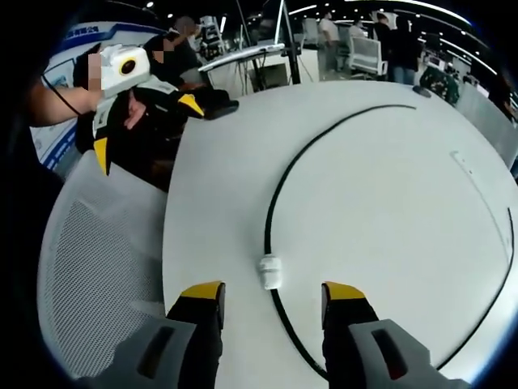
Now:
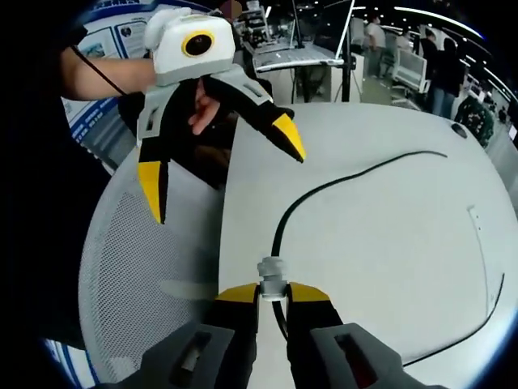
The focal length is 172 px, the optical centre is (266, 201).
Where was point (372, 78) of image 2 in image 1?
[331, 73]
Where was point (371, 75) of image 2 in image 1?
[329, 70]
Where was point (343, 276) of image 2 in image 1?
[313, 255]
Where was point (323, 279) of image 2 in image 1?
[286, 264]
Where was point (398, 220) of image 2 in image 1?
[372, 175]
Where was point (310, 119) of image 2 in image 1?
[257, 105]
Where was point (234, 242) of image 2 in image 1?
[178, 238]
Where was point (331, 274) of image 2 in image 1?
[296, 255]
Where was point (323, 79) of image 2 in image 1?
[280, 80]
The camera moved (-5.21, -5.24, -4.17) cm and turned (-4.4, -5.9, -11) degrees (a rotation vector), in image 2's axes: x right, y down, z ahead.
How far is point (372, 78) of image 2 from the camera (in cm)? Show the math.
Same point in image 1: (331, 73)
Lens distortion: too large to triangulate
Depth by eye ≈ 254.3 cm
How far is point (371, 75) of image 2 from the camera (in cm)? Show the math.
Same point in image 1: (329, 70)
Lens distortion: too large to triangulate
Depth by eye ≈ 260.0 cm
